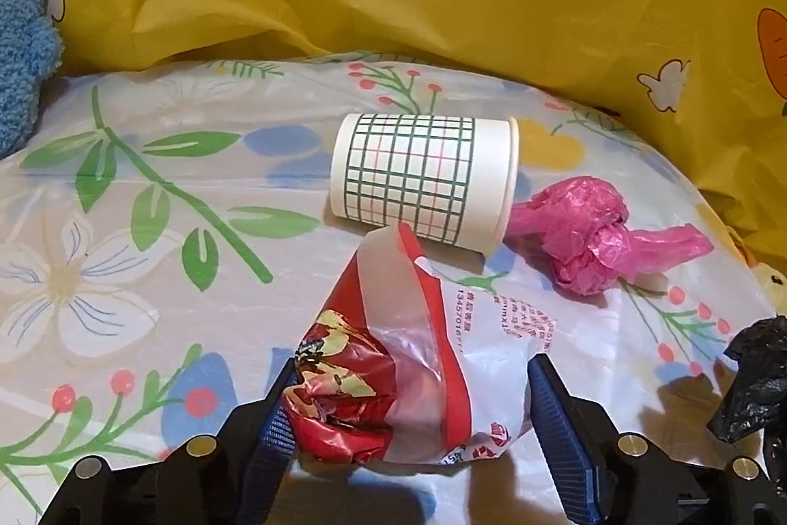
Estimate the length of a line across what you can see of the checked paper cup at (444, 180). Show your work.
Physical size ~ 7.7 cm
Edges: (331, 164), (514, 190)
Apparent size = sqrt((514 - 331)**2 + (190 - 164)**2) = 185 px
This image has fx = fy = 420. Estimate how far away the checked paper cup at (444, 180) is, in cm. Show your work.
Distance from the camera = focal length * physical size / apparent size = 420 * 7.7 / 185 = 17.5 cm
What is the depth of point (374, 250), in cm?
12.5
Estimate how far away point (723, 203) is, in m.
0.455
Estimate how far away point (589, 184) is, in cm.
18.8
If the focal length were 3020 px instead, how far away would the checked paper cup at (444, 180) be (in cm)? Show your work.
Distance from the camera = focal length * physical size / apparent size = 3020 * 7.7 / 185 = 125.7 cm
